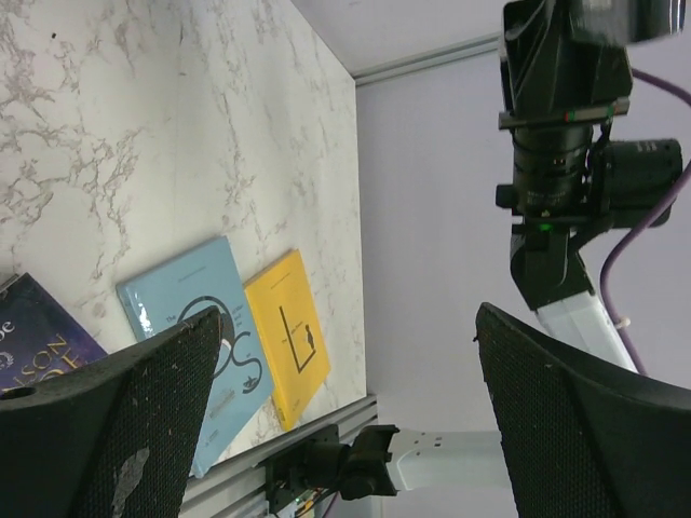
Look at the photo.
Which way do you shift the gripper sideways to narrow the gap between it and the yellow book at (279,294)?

left

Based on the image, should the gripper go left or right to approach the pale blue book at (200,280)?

left

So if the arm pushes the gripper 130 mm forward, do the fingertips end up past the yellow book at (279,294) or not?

no

